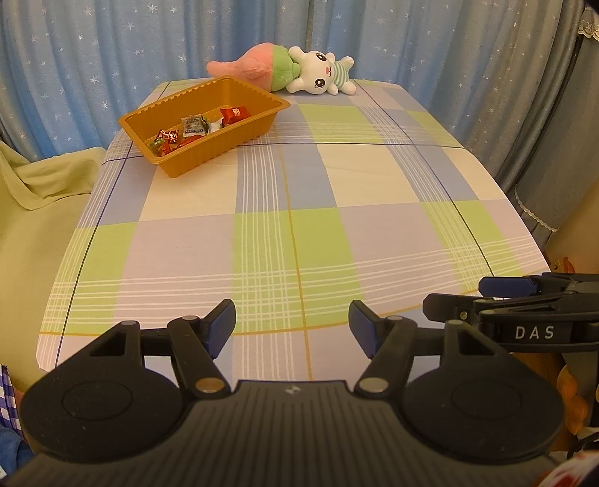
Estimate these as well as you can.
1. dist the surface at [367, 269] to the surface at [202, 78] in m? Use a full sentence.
The vector from the surface at [367, 269] to the surface at [202, 78] has a length of 0.778 meters.
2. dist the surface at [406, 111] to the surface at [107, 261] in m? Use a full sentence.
The vector from the surface at [406, 111] to the surface at [107, 261] has a length of 0.755 meters.
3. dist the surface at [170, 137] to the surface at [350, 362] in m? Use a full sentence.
The vector from the surface at [170, 137] to the surface at [350, 362] has a length of 0.488 meters.
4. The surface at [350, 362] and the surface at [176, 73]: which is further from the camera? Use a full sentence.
Between the surface at [350, 362] and the surface at [176, 73], the object deeper in the scene is the surface at [176, 73].
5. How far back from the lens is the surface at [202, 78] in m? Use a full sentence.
The depth of the surface at [202, 78] is 0.750 meters.
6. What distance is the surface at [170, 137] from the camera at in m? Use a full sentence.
The surface at [170, 137] has a depth from the camera of 0.479 meters.
